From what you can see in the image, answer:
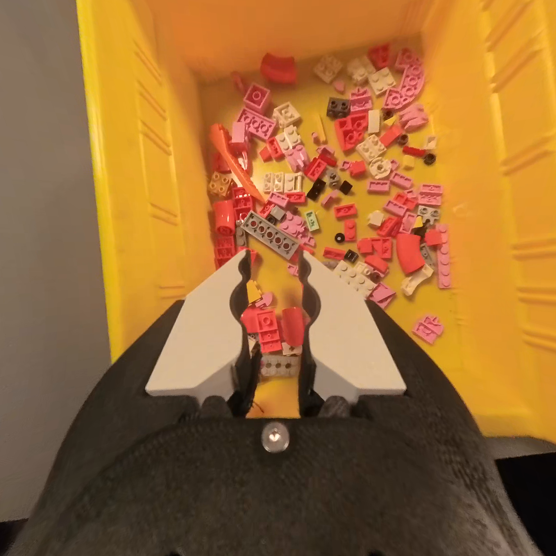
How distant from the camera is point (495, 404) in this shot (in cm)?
13.6

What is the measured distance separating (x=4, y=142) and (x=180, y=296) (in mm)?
268

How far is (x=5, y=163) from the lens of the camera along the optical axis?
232 mm

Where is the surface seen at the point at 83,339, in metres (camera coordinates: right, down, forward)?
(-0.183, 0.058, 0.221)

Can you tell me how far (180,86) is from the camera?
0.575ft

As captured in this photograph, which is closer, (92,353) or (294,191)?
(294,191)

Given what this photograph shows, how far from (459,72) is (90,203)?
307 mm

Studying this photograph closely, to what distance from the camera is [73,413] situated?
222mm

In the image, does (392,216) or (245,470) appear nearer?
(245,470)

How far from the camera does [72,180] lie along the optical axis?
0.223m

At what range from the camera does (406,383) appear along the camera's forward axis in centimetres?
6.5

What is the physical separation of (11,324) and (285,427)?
31.9 cm

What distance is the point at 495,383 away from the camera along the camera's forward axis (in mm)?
148

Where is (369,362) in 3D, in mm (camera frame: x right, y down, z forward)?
(28, 25, 70)

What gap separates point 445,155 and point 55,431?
0.414m

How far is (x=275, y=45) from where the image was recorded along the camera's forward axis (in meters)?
0.179

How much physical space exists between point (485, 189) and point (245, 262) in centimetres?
15.0

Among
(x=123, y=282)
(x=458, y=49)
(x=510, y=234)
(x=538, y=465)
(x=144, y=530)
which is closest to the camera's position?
(x=144, y=530)

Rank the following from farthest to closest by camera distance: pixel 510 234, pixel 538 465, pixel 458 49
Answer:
1. pixel 538 465
2. pixel 458 49
3. pixel 510 234

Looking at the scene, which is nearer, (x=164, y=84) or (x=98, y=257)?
(x=164, y=84)

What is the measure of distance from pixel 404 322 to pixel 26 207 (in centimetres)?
36.1

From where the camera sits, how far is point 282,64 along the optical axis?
0.184 m

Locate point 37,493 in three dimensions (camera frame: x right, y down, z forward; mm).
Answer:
(-232, 209, 227)
